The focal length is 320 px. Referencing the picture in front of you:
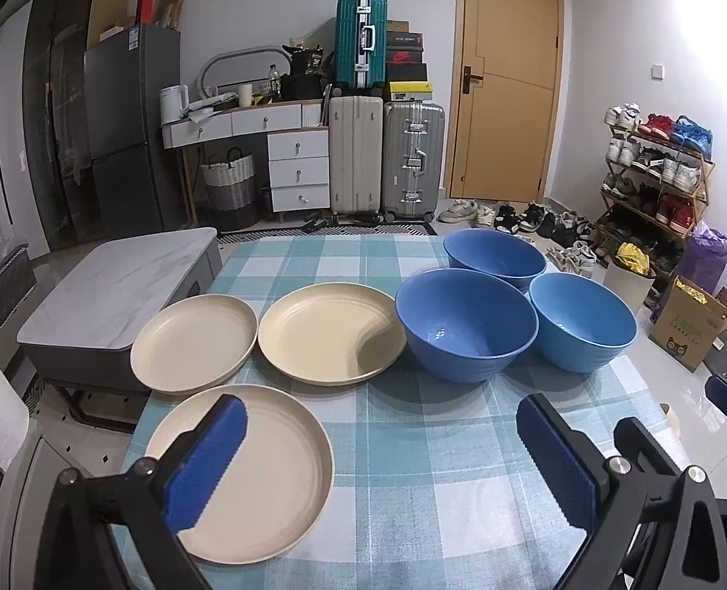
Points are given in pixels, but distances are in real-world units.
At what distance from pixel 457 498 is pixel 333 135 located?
1747 mm

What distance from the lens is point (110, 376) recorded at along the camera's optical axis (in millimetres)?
552

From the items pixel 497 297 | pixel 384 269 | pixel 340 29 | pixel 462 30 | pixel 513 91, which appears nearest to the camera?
pixel 497 297

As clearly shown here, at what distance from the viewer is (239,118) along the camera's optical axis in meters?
1.48

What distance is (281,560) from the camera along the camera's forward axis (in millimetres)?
194

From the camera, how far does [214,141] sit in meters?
1.90

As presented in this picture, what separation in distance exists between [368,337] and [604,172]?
88.52 inches

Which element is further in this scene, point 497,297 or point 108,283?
point 108,283

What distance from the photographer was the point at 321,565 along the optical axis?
193mm

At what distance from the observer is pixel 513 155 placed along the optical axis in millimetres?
2210

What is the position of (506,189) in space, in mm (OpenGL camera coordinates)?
(1169, 882, -2375)

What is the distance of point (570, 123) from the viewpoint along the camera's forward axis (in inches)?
76.00

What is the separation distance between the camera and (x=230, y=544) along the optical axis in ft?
0.65

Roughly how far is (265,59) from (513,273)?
2.07 metres

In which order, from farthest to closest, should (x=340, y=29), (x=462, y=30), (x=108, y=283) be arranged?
1. (x=462, y=30)
2. (x=340, y=29)
3. (x=108, y=283)

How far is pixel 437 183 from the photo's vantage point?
5.944 feet

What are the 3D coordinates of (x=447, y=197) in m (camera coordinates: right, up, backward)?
(0.649, 0.763, -2.378)

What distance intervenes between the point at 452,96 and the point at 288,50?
3.915 ft

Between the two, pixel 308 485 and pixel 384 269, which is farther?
pixel 384 269

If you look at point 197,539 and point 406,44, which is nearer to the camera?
point 197,539

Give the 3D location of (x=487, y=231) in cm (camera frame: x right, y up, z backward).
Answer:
(21.6, 11.2, -53.1)

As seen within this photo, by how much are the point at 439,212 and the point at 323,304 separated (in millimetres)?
1810

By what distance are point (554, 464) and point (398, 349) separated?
1.010 feet
